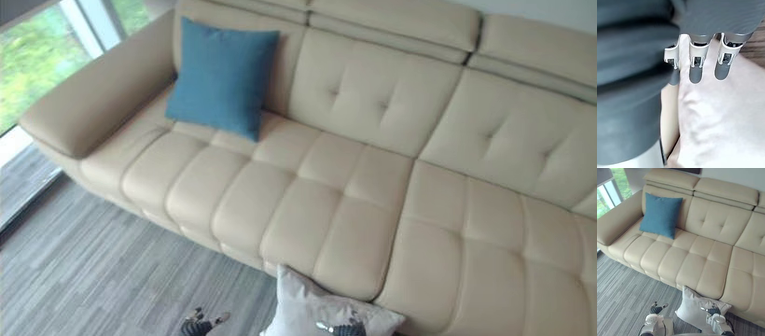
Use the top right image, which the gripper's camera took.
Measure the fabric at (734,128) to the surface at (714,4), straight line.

Close to 30.9 cm.

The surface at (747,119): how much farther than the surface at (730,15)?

by 27.0 cm

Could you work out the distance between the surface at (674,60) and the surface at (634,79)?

Somewhere around 8.3 cm.

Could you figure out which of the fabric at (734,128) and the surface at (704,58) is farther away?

The fabric at (734,128) is deeper.

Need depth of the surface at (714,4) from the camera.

About 7.0 cm from the camera.

